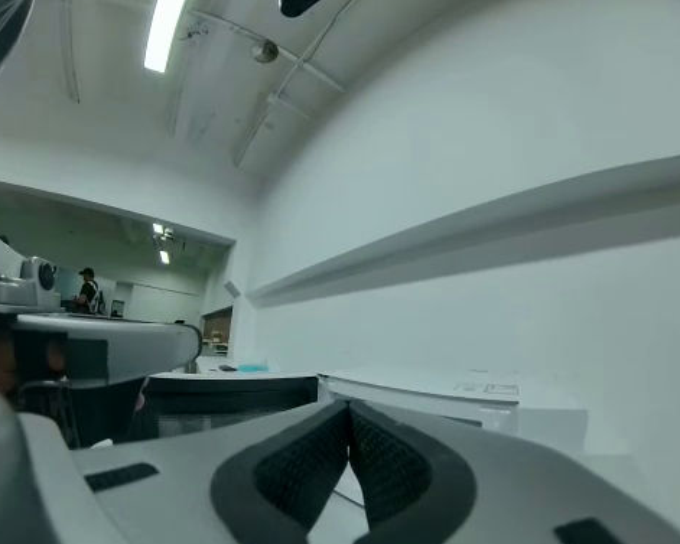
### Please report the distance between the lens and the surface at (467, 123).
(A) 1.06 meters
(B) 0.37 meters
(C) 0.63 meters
C

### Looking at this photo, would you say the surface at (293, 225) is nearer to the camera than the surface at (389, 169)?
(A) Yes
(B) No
B

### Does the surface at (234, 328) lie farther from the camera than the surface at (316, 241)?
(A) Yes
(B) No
A

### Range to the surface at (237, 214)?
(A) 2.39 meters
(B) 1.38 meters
A

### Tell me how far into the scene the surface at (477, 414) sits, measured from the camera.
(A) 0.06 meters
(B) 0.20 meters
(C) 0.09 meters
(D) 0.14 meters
B

